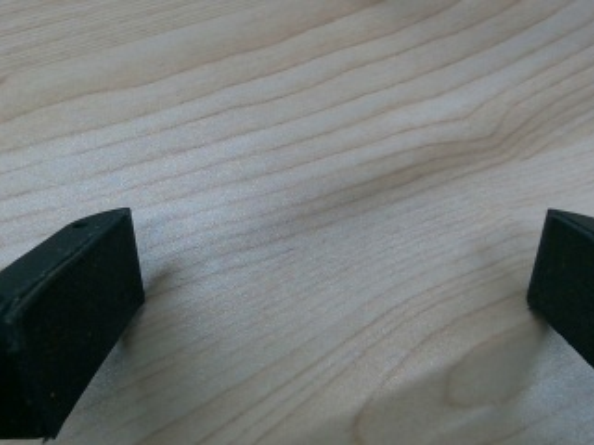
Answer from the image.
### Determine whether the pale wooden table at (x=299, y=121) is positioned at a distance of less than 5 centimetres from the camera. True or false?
False.

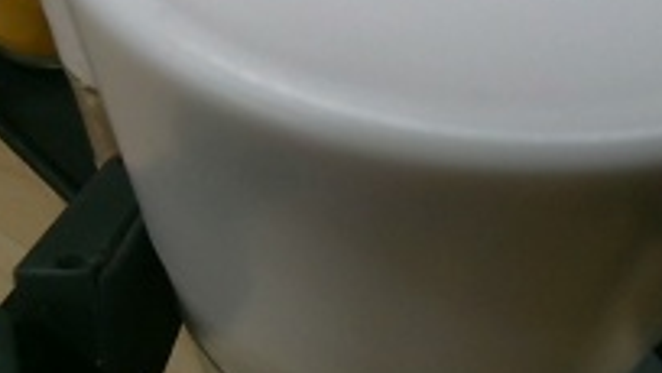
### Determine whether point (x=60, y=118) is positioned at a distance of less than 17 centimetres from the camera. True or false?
False.

